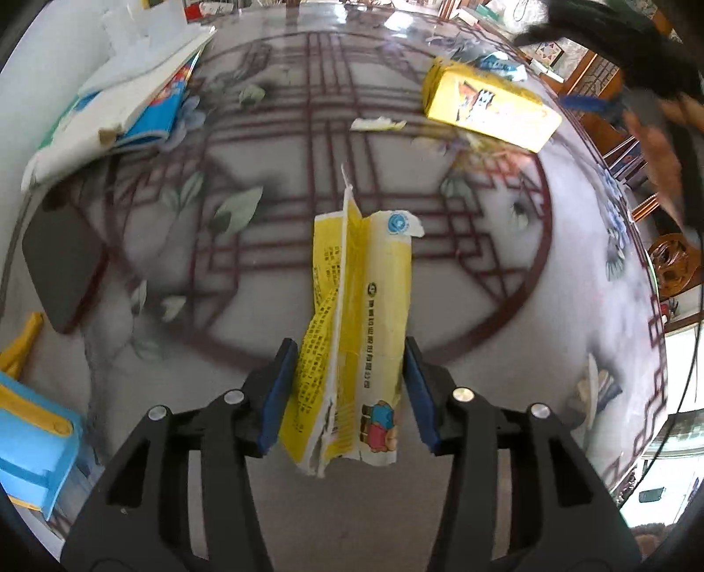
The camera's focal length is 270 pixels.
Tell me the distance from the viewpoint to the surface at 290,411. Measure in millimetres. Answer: 98 millimetres
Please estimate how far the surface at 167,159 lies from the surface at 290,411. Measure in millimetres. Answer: 210 millimetres
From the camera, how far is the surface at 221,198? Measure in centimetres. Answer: 16.3 centimetres
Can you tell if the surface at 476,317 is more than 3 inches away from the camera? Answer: Yep
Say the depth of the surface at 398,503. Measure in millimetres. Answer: 113 millimetres
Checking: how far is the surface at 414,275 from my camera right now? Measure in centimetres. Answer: 16.0 centimetres
